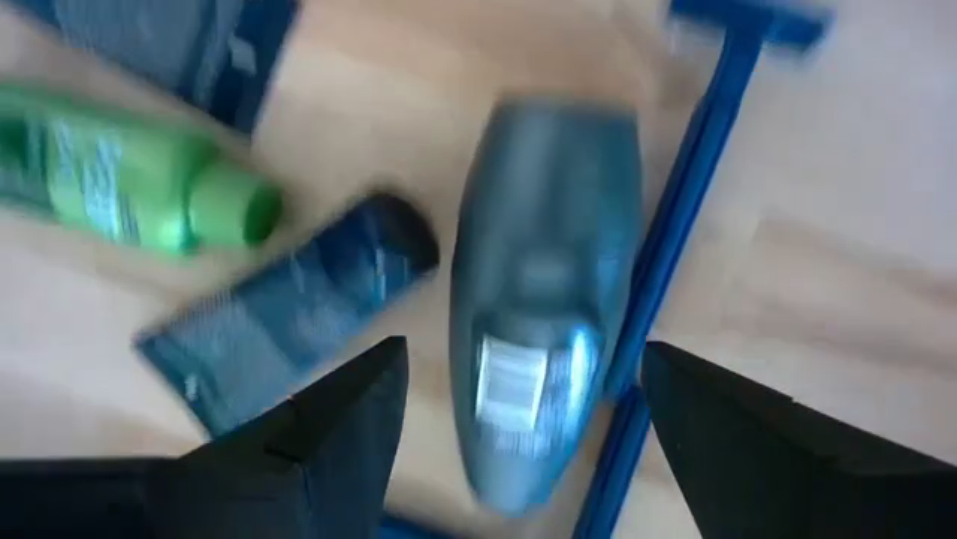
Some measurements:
**Question:** In which direction and by how much should the end effector translate sideways to align with the green bottle at <121, 172>? (in inches)
**Answer:** 4.0 in left

**Question:** How far do you have to raise or lower the gripper, in its own frame, to point straight at the green bottle at <121, 172>? (in inches)
**Answer:** 1.5 in up

**Question:** Would the gripper still be short of the green bottle at <121, 172> after advancing 0.6 in in the direction it points?
**Answer:** yes

